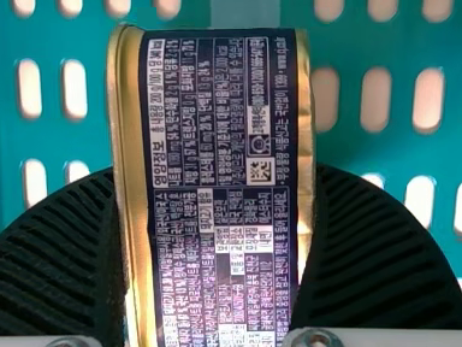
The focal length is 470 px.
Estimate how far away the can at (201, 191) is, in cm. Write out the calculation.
Actual size ≈ 4.8 cm
Endpoints: (117, 198), (312, 182)
Apparent size = √((312 - 117)² + (198 - 182)²) = 196 px
Distance = focal length × actual size / apparent size = 470 × 4.8 / 196 = 11.5 cm
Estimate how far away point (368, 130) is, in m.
0.174
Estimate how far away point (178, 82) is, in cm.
11.2
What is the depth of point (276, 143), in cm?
11.4
